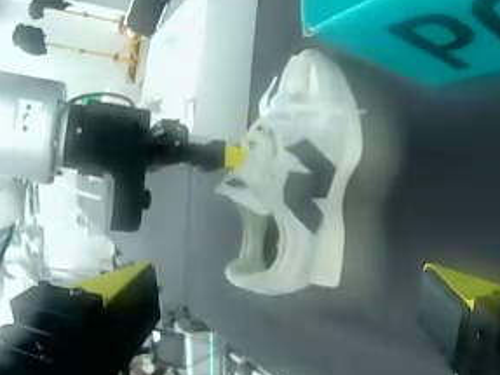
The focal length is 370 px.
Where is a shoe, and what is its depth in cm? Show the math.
Position in the image: (302, 142)
Opposite edges: (268, 293), (311, 49)
Apparent span = √((311 - 268)² + (293 - 49)²) = 248 px
Real span ≈ 27.8 cm
Depth = focal length · real span / apparent span = 370 · 27.8 / 248 = 41.5 cm
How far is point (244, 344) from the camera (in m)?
0.55
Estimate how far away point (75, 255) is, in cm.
358.1
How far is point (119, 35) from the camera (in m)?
4.50
